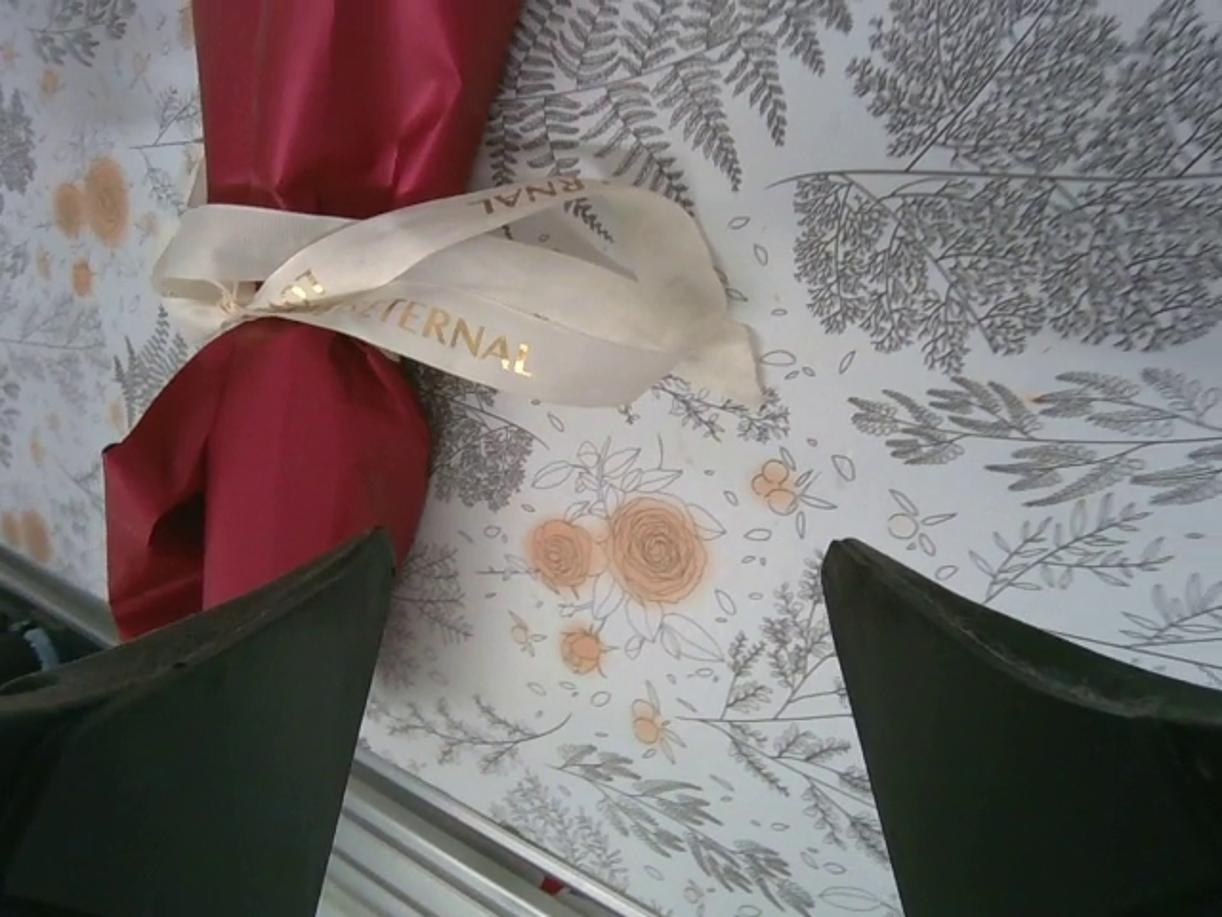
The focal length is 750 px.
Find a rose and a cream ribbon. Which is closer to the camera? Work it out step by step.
Rose: at (655, 549), depth ≈ 26.7 cm
Cream ribbon: at (527, 319), depth ≈ 21.7 cm
Compare the depths: 21.7 < 26.7
Closer: cream ribbon
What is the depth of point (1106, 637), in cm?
19.9
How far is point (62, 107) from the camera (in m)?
0.412
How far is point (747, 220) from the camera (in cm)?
22.9
